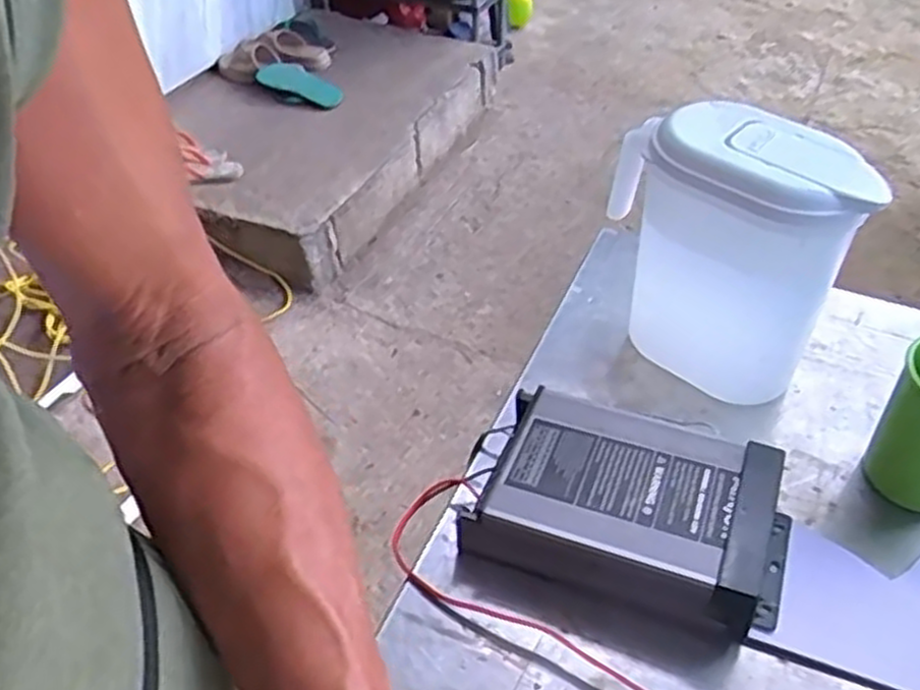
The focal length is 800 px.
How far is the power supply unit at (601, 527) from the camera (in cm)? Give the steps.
Endpoints: (457, 512), (760, 591)
Actual span ≈ 19.3 cm
Apparent span = √((760 − 457)² + (591 − 512)²) = 313 px
Depth = focal length × actual span / apparent span = 800 × 19.3 / 313 = 49.3 cm
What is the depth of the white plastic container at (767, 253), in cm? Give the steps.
Endpoints: (793, 120), (656, 366)
Actual span ≈ 19.5 cm
Apparent span = √((793 − 656)² + (366 − 120)²) = 282 px
Depth = focal length × actual span / apparent span = 800 × 19.5 / 282 = 55.3 cm
